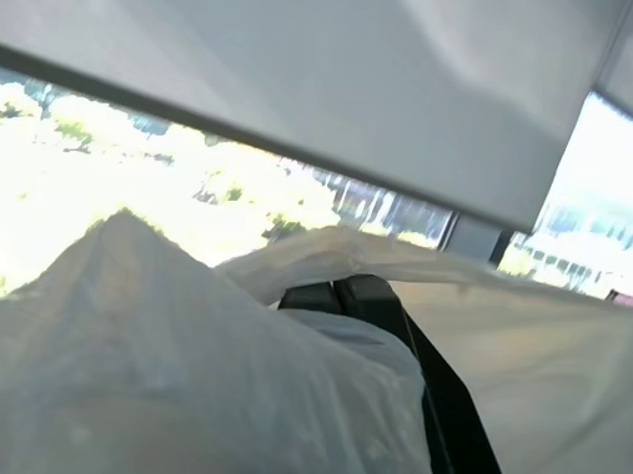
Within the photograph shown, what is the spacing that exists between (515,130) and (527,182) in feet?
0.444

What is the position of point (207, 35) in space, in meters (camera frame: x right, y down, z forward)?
(-0.138, -0.256, 0.623)

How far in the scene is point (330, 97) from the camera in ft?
2.468

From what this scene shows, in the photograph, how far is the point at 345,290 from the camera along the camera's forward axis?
0.089 meters

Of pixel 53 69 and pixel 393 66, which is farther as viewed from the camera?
pixel 393 66

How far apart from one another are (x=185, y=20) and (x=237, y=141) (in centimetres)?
17.4

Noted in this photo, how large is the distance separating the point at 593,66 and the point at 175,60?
34.45 inches

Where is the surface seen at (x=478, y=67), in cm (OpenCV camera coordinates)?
(28.5, -29.8, 89.1)

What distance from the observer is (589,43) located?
3.348 ft

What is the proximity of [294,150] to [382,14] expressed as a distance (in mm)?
243

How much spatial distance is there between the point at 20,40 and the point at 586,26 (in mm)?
993

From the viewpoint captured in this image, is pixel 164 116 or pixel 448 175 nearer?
pixel 164 116

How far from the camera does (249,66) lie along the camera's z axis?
0.665 metres

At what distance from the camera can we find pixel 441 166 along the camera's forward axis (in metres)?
0.926

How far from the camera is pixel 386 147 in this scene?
2.774 feet

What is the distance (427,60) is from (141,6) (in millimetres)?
464

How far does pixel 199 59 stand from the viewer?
0.628 m

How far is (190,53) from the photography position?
61.9cm

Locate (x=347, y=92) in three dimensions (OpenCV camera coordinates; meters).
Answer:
(0.047, -0.222, 0.768)

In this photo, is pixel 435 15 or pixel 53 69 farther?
pixel 435 15

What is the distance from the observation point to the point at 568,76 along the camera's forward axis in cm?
102.1
